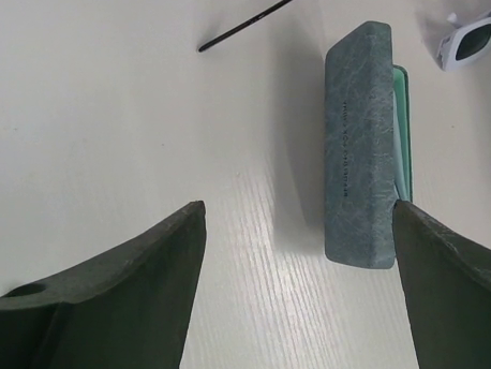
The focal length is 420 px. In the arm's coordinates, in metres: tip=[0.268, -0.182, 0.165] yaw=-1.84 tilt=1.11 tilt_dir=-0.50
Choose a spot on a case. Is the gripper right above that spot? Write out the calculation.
Case: pixel (361, 145)
Where the gripper would land: (206, 224)
Error right in the image ≈ 0.082 m
Error up in the image ≈ 0.049 m
Image right, in the arm's axes = (cos(yaw), sin(yaw)) = (cos(-1.84), sin(-1.84)) = (-0.266, -0.964)
Image up, in the arm's axes = (-sin(yaw), cos(yaw)) = (0.964, -0.266)
Move = error right * image right + error up * image up = 0.082 * (-0.266, -0.964) + 0.049 * (0.964, -0.266) = (0.025, -0.092) m
Goal = tip + move = (0.268, -0.182) + (0.025, -0.092) = (0.293, -0.274) m
Length of the move = sqrt(0.025^2 + (-0.092)^2) = 0.095 m
Lined up (within 0.02 m)? 0.095 >= 0.02, so no
